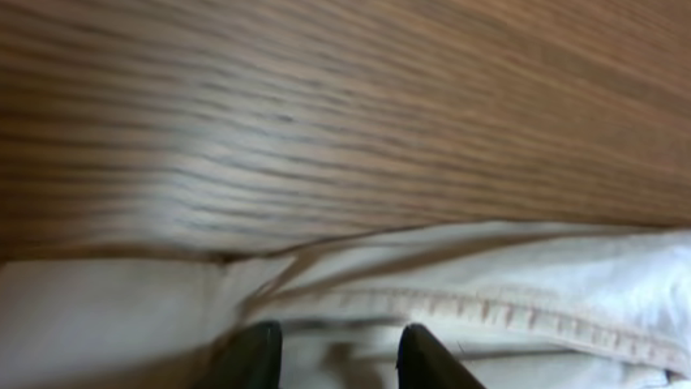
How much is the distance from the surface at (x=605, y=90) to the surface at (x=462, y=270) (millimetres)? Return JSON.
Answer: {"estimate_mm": 112}
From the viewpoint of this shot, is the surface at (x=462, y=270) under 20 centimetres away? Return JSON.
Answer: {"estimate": true}
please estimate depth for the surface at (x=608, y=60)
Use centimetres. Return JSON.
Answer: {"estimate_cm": 18.7}
